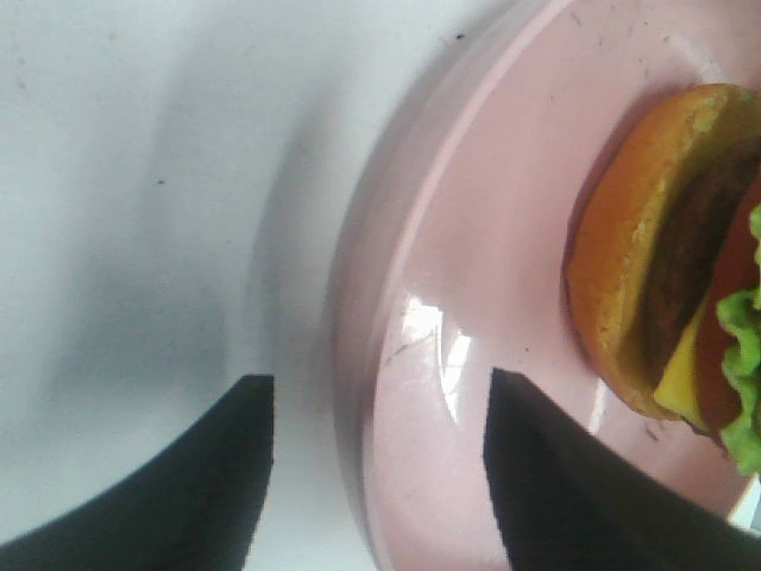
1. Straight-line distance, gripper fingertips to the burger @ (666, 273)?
My estimate: 8.9 cm.
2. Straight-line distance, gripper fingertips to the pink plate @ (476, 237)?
My estimate: 6.5 cm.
